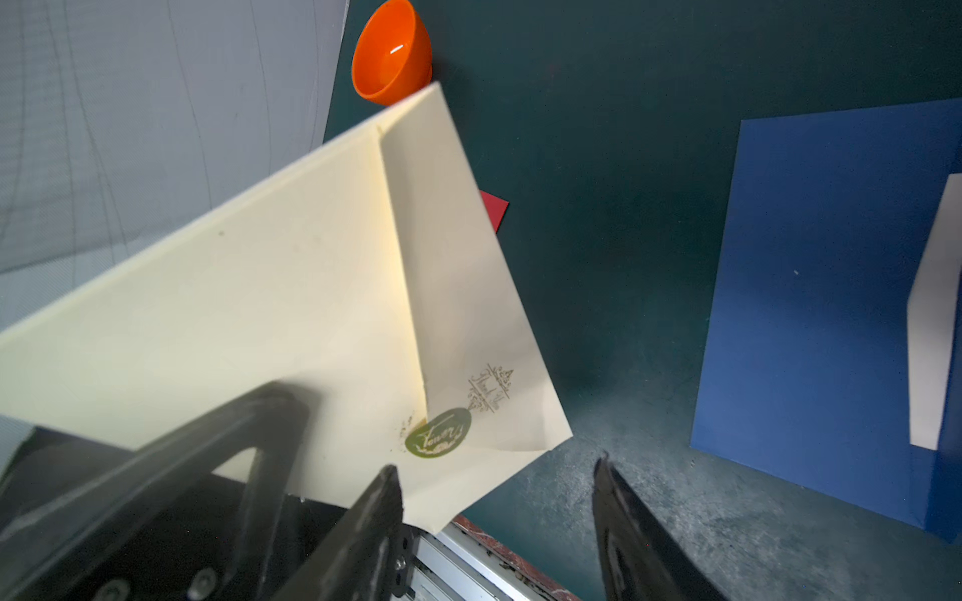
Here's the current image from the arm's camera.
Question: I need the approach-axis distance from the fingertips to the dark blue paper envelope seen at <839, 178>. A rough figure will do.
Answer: 16 centimetres more.

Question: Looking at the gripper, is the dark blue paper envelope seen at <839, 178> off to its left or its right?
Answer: Right, no doubt.

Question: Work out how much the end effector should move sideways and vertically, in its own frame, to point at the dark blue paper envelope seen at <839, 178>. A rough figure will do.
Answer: Go 22 centimetres right and 6 centimetres up.

